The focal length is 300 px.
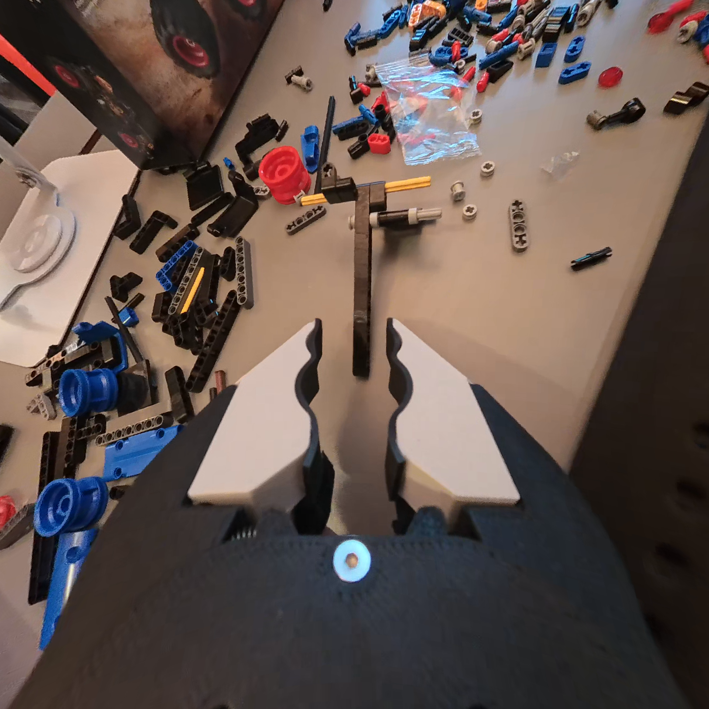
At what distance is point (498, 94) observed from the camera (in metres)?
0.190

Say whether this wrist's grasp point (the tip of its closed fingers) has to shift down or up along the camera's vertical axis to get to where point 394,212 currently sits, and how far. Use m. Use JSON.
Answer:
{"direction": "up", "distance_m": 0.060}

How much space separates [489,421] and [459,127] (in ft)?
0.635

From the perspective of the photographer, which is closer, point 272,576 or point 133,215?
point 272,576

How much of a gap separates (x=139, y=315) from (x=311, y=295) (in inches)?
5.72

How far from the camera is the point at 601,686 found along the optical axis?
0.123 feet

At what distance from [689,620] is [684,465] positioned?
0.148 feet

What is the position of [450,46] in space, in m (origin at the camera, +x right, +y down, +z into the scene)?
(0.068, -0.218, 0.211)

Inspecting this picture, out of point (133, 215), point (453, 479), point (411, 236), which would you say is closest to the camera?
point (453, 479)

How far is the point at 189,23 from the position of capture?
0.221 m

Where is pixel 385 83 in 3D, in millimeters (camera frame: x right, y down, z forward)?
(21, -179, 197)

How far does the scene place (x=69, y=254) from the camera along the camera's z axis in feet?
0.901

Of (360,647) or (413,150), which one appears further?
(413,150)

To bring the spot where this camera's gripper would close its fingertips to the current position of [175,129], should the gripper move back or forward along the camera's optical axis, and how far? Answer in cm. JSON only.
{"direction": "forward", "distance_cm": 7.8}

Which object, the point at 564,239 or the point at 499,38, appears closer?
the point at 564,239

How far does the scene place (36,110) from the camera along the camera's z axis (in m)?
1.816

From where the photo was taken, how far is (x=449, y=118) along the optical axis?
7.40 inches

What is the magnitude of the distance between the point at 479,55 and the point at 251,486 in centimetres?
29.3

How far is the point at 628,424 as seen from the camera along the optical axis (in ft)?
0.366

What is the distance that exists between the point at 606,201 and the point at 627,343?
0.260ft

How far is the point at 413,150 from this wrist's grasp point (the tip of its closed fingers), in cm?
11.9

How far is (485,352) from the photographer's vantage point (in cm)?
14.8

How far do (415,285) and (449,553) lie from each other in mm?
142

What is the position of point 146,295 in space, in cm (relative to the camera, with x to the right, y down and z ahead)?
(-16.4, -4.6, 23.4)

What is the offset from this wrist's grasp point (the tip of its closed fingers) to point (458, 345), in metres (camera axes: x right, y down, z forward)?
(0.053, 0.011, 0.002)

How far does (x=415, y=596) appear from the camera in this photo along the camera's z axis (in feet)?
0.148

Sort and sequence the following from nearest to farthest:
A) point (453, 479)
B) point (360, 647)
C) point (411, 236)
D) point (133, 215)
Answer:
point (360, 647) → point (453, 479) → point (411, 236) → point (133, 215)
